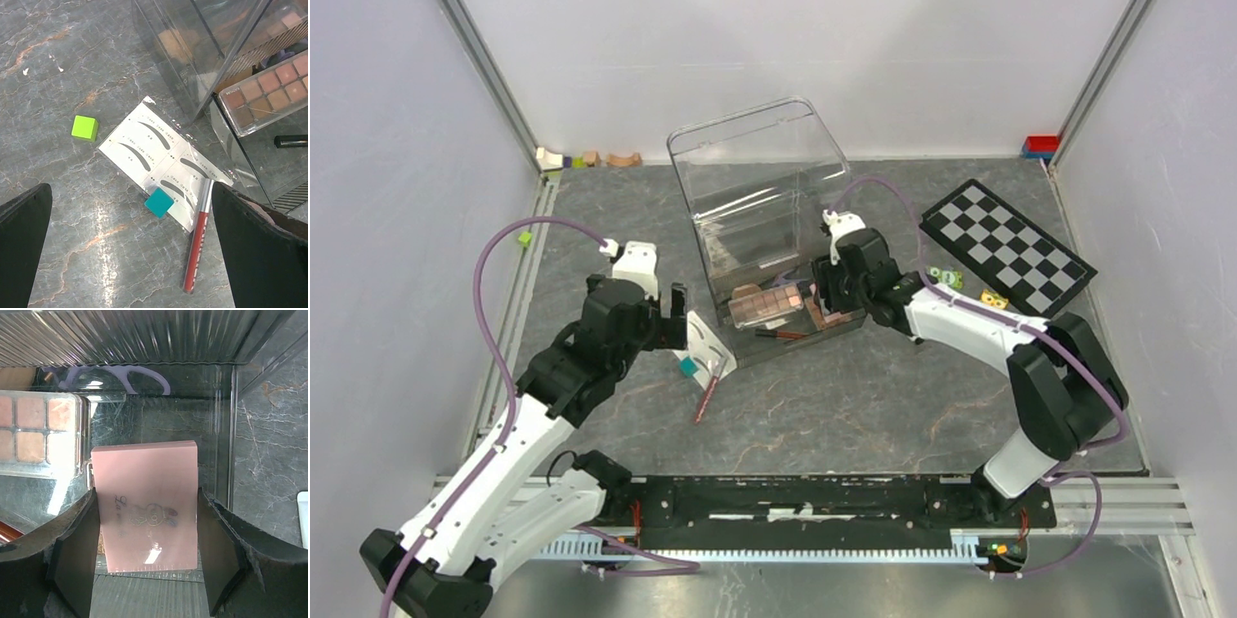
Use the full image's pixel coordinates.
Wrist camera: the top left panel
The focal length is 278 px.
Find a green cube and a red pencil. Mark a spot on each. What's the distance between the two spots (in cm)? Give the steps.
Green cube: at (83, 126), depth ≈ 32.8 cm
Red pencil: at (196, 241), depth ≈ 31.5 cm
Gap in the image plane ≈ 18.5 cm
Depth gap = 32.8 - 31.5 = 1.3 cm
Straight-line distance = sqrt(gap in the image plane^2 + depth gap^2) = sqrt(18.5^2 + 1.3^2) = 18.5 cm
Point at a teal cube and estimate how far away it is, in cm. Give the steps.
Location: (159, 202)
Edges: (151, 212), (166, 193)
Span in the image = sqrt((166 - 151)^2 + (212 - 193)^2) = 24 px
Real span ≈ 2.6 cm
Depth = focal length * real span / span in the image = 278 * 2.6 / 24 = 30.1 cm
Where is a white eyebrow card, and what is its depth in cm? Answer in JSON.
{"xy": [146, 137], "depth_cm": 34.7}
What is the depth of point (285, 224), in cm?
8.9
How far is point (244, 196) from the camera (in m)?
0.118
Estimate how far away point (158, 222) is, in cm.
33.2
